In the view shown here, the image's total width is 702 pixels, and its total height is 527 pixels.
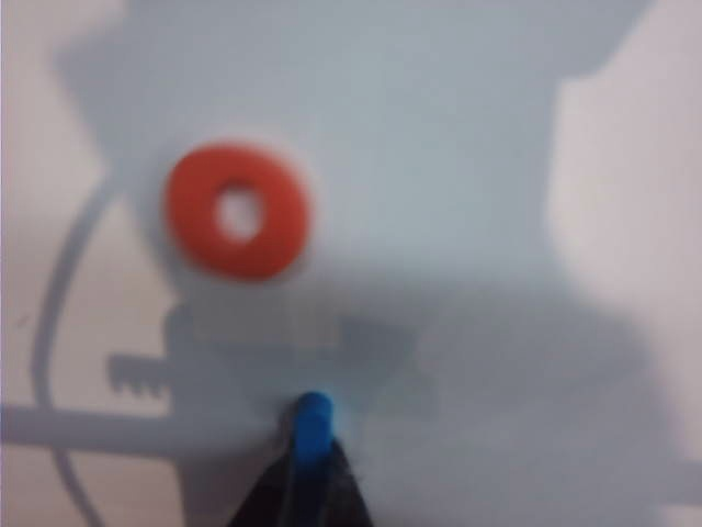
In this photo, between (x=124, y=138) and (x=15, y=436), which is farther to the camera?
(x=15, y=436)

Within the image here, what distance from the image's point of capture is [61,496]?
10.6 cm

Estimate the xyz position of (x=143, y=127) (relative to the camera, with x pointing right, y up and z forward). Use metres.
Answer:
(-0.034, 0.021, 0.080)

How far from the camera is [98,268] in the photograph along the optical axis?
8.9 cm

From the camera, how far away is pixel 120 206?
8.5 cm

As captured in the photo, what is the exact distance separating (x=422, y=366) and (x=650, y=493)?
0.163ft

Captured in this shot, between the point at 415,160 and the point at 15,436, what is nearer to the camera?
the point at 415,160

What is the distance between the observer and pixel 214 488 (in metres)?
0.102

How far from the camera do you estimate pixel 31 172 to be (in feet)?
0.277

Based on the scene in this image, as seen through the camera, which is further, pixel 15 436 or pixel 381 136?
pixel 15 436

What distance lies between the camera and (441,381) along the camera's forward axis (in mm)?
90

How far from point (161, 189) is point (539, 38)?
0.063 meters

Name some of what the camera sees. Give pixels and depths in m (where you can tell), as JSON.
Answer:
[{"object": "flat orange-red ring", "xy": [237, 212]}, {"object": "blue straight plastic bar", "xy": [312, 423], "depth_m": 0.086}]

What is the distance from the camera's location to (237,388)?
9.4 centimetres

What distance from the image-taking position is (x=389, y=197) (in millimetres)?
80

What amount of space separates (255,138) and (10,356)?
0.065 metres

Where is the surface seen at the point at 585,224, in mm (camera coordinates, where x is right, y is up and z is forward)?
(36, 6, 79)
